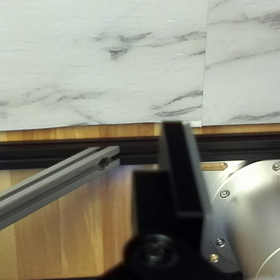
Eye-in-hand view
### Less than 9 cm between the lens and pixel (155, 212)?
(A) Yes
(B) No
(B)

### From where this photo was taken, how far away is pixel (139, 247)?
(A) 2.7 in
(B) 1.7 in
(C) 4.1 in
(C)

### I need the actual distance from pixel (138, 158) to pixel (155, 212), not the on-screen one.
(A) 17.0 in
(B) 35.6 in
(A)

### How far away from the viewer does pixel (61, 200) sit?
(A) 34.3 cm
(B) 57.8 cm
(B)

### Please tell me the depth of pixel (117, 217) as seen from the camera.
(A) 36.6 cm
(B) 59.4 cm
(B)

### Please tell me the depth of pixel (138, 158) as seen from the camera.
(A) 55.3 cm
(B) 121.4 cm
(A)

